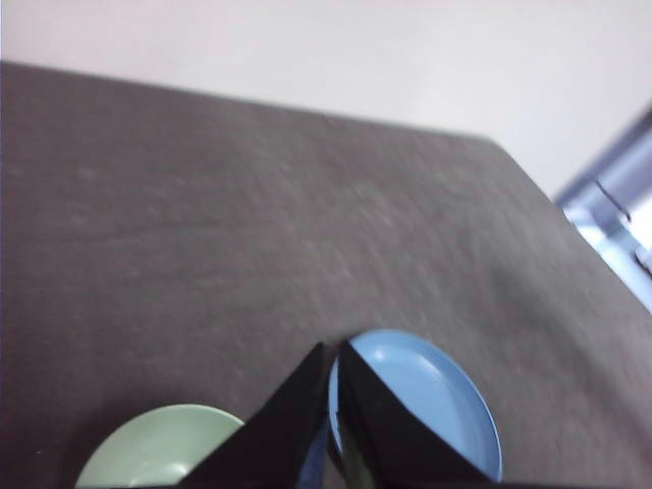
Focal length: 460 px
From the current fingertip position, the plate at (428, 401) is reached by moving 103 mm to the right, 271 mm down and 314 mm forward.
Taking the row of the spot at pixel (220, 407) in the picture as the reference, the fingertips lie above it.
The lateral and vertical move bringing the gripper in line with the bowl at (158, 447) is 133 mm to the left and 194 mm down.
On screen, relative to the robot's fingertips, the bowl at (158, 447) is lower.
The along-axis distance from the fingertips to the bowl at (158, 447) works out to 169 mm.
